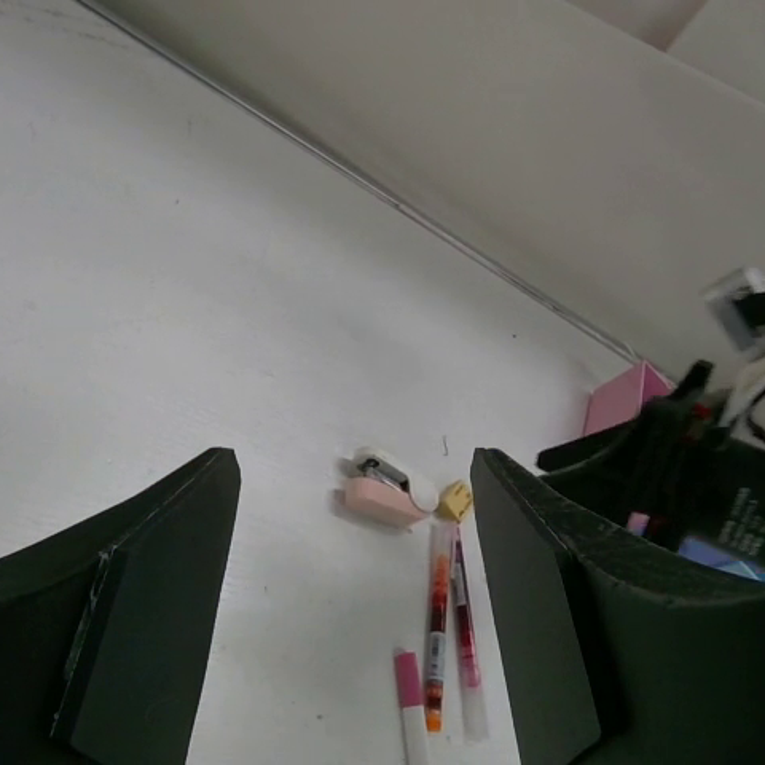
Please say if the small yellowish-beige eraser block at column 456, row 501 is on the left or right of the tool. Return JSON.
Answer:
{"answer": "right"}
you're the gripper. is the pink cap at column 407, row 665 less than 8 inches from your fingertips? Return JSON.
Answer:
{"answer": false}
